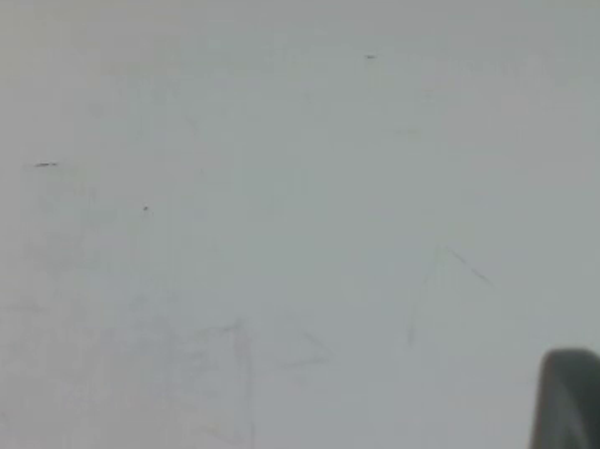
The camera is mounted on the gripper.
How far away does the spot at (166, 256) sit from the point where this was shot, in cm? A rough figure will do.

33 cm.

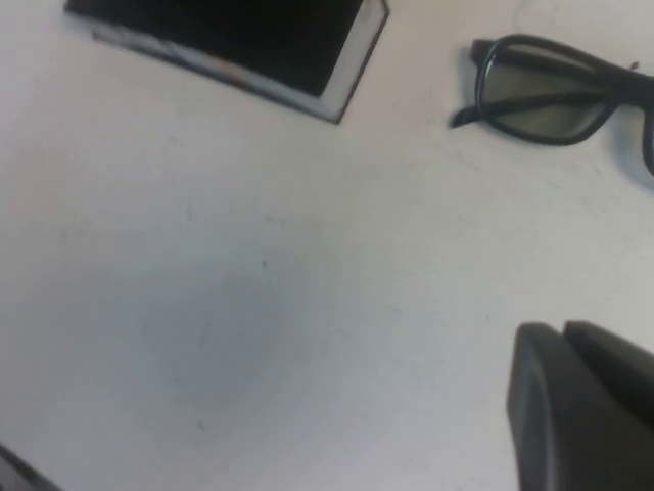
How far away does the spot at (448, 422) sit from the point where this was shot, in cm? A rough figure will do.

30 cm.

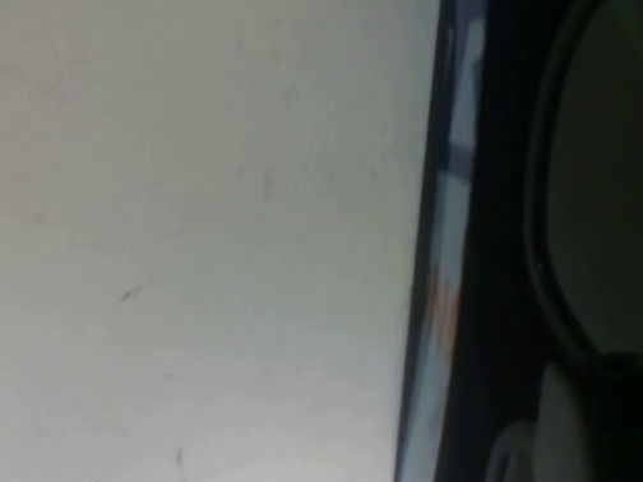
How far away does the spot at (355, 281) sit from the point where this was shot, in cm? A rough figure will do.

20 cm.

